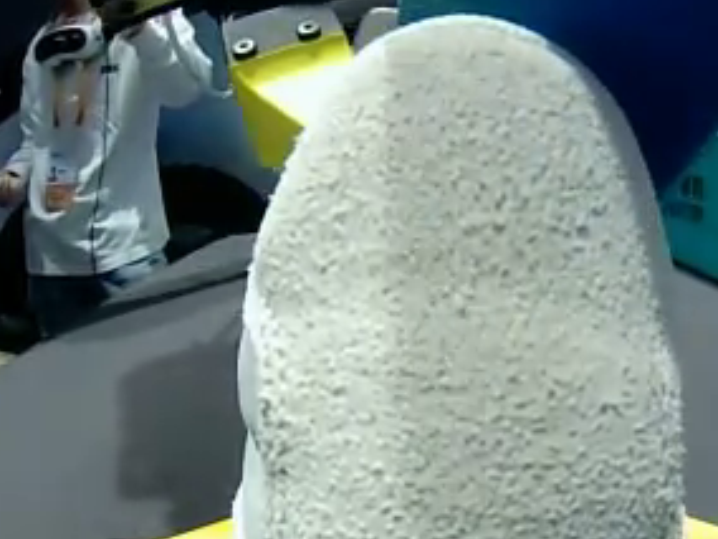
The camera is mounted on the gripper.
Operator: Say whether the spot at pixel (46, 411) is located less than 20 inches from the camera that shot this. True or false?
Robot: True.
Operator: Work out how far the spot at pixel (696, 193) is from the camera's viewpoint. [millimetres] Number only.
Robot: 423
